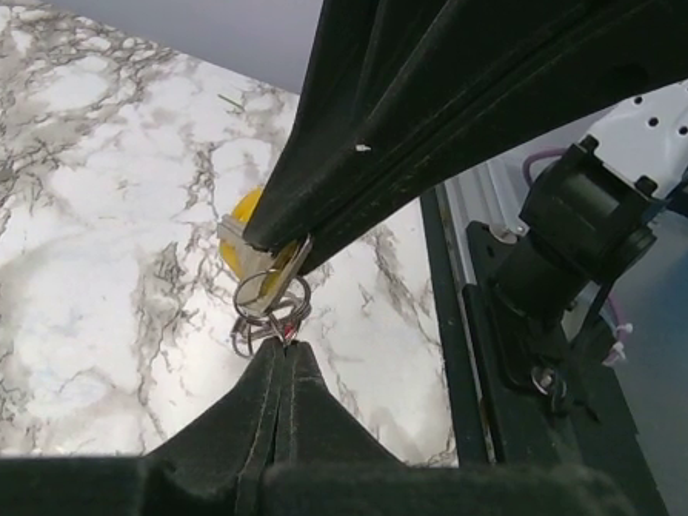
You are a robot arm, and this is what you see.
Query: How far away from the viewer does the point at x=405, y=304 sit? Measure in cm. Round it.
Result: 47 centimetres
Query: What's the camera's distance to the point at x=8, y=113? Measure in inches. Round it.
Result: 18 inches
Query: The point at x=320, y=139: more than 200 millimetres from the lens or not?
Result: No
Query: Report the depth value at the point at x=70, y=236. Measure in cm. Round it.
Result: 39 centimetres
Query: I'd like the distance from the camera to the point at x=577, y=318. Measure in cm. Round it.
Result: 53 centimetres
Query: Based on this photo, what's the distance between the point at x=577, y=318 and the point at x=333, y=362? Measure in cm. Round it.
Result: 25 centimetres
